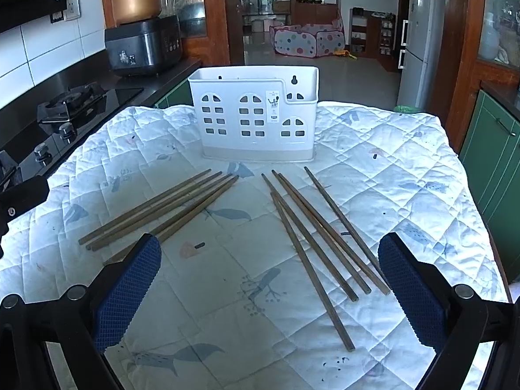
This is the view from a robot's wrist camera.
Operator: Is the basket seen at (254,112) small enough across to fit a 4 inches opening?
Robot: no
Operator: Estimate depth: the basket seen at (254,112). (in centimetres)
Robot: About 39.8 centimetres.
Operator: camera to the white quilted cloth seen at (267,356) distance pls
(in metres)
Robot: About 0.202 metres from the camera.
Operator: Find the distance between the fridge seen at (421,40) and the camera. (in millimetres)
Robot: Its depth is about 1649 millimetres.
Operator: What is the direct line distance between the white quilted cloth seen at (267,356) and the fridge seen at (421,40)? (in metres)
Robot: roughly 2.142 metres
